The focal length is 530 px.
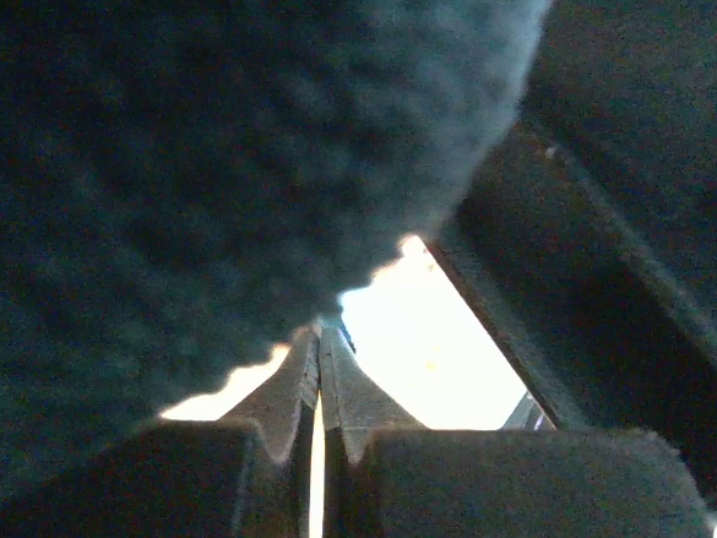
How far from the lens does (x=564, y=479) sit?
0.106ft

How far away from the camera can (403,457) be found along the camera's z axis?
0.03 meters

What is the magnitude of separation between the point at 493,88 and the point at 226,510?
1.87 inches

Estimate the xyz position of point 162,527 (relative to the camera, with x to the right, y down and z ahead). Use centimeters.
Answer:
(-1.1, 1.5, 2.9)

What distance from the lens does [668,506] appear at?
32 millimetres

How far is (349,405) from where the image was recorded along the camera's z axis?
3.43 inches

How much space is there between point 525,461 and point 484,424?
1.210 ft

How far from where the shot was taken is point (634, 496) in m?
0.03

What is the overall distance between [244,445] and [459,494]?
0.047ft

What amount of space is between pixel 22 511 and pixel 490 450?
1.12 inches

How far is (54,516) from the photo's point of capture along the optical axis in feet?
0.10

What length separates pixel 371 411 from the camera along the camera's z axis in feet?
0.28

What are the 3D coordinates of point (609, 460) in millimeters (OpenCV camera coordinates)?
(15, 12, 33)

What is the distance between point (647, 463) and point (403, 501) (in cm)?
1.5

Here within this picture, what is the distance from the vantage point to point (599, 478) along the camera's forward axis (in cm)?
3.2

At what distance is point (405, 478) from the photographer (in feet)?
0.10

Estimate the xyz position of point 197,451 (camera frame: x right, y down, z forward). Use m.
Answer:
(-0.010, 0.011, 0.032)
